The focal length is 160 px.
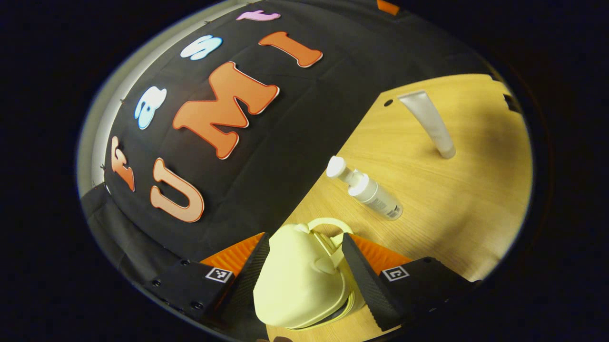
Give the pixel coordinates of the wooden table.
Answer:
[456, 209]

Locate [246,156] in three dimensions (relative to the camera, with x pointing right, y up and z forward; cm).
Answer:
(-24.1, 8.0, 60.3)

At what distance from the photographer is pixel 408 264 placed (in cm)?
6.5

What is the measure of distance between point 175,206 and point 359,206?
2.763ft

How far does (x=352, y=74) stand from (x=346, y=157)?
52.0 cm

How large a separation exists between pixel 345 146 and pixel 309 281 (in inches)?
25.98

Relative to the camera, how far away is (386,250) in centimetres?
9.8

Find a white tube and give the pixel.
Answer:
(428,123)

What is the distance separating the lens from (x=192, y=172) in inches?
21.44

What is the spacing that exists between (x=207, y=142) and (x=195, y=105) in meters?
0.202

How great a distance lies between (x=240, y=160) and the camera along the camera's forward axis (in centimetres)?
60.2

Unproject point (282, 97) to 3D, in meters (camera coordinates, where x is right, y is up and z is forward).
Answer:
(-0.087, 0.363, 0.561)

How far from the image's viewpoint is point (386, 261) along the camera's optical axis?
83 mm

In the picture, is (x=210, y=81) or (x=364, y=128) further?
(x=364, y=128)

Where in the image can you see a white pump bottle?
(368, 190)

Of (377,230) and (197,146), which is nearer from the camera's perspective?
(377,230)

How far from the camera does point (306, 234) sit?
0.318 metres

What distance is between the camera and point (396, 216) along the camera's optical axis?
29.8cm

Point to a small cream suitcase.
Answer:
[297, 285]

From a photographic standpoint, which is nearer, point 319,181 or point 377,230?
point 377,230

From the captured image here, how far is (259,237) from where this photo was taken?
131 mm
